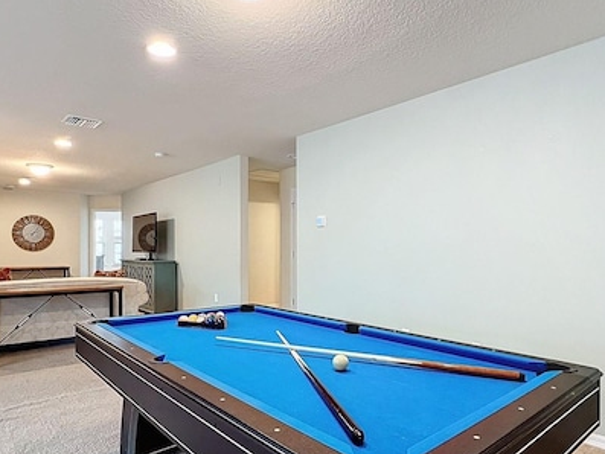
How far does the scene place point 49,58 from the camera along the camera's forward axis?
2630 mm

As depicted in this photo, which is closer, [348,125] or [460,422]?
[460,422]

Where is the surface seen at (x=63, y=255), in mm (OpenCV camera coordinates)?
(-5111, 616, 8797)

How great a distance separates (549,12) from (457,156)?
3.58ft

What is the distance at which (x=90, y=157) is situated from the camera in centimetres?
554

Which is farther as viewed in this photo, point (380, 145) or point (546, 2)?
point (380, 145)

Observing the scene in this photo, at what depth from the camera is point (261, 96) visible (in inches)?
132

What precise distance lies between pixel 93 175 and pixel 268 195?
9.71 ft

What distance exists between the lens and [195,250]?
627cm

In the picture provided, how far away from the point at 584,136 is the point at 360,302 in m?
2.12

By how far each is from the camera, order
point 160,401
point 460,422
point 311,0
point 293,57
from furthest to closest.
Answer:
point 293,57 → point 311,0 → point 160,401 → point 460,422

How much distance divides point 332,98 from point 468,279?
1763mm

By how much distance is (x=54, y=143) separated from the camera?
15.7 ft

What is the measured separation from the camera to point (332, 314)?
4.07 m

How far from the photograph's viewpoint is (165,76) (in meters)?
2.93

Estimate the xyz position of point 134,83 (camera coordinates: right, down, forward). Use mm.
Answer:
(-1214, -1037, 3029)

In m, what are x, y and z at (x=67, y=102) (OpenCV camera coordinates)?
(-1.92, -1.01, 3.42)

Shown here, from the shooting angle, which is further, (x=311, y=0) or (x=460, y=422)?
(x=311, y=0)

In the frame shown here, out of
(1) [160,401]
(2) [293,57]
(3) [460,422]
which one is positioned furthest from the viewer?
(2) [293,57]

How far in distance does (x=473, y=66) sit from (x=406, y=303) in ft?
5.95

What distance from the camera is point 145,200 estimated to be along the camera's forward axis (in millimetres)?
7949

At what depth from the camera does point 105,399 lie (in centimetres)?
294

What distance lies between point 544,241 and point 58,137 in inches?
185
